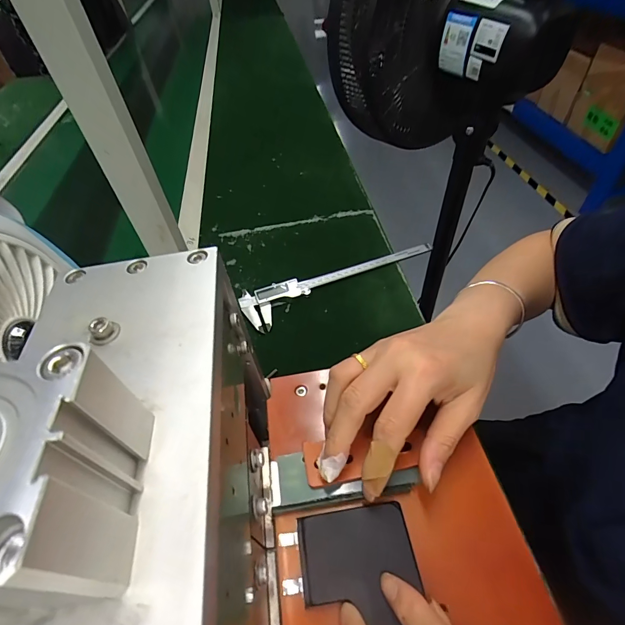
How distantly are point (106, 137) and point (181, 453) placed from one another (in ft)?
1.252

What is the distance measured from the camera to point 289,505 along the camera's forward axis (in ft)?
0.705

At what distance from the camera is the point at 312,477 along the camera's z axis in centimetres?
22.1

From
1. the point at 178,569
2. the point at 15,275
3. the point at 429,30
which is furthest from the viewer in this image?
the point at 429,30

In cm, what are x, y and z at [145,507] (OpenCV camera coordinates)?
(-4.9, 5.7, 10.4)

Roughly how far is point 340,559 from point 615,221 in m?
0.330

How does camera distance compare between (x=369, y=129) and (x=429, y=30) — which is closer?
(x=429, y=30)

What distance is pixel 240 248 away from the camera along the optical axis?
1.879 ft

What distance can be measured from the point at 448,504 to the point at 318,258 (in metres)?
0.418

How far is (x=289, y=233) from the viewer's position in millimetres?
583

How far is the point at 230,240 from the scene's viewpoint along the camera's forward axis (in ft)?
1.936

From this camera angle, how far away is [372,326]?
452 millimetres

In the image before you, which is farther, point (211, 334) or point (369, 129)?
point (369, 129)

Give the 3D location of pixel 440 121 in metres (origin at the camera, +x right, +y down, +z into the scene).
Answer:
(0.211, -0.314, 0.601)

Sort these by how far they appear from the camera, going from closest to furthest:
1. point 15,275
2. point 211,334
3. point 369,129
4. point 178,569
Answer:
point 178,569, point 211,334, point 15,275, point 369,129

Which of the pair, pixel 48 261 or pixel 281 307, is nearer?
pixel 48 261

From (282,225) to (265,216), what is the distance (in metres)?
0.409

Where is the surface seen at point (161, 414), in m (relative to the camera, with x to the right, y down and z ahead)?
(-0.052, 0.035, 0.123)

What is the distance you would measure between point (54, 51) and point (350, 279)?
0.381 metres

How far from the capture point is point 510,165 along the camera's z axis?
2.012 m

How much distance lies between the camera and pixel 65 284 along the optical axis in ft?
0.567

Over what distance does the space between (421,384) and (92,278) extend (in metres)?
0.182

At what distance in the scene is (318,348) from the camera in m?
0.432
